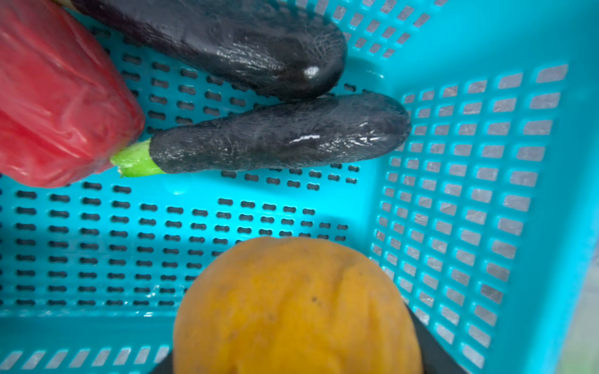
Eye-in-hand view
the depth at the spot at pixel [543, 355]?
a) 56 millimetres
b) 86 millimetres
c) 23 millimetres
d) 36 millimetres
b) 86 millimetres
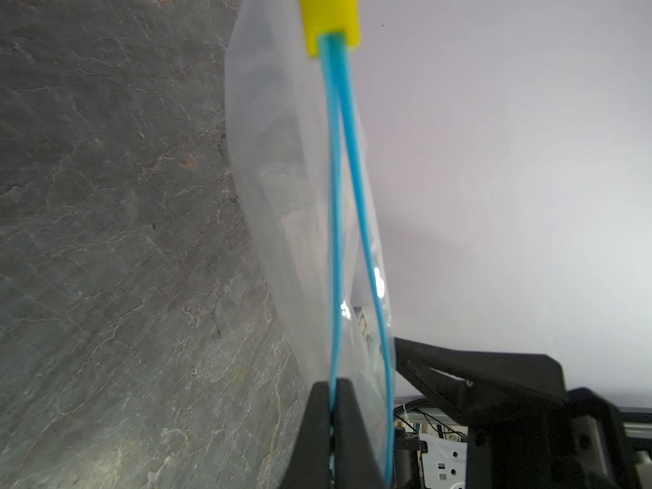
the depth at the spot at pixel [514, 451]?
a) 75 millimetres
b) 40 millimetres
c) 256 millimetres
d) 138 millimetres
d) 138 millimetres
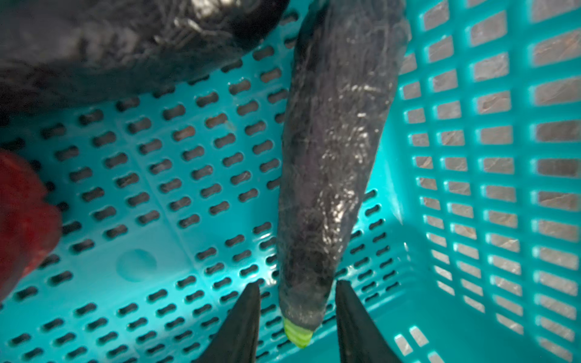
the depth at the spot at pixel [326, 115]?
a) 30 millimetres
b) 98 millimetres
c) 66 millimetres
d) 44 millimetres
c) 66 millimetres
